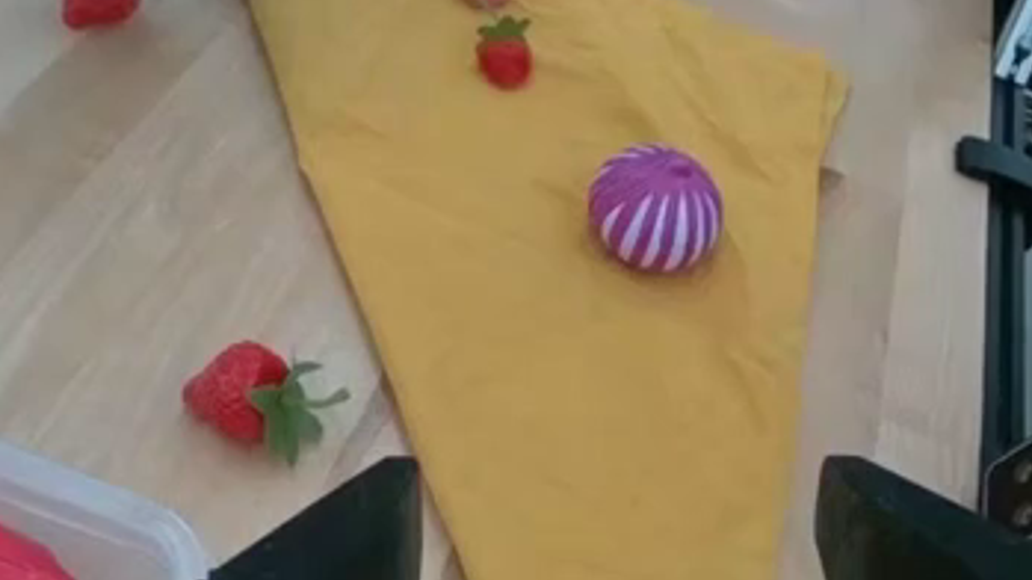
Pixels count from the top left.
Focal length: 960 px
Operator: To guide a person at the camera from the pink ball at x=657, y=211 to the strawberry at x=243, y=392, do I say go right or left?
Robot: Left.
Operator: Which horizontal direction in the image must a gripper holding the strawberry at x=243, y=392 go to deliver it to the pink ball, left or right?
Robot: Right.
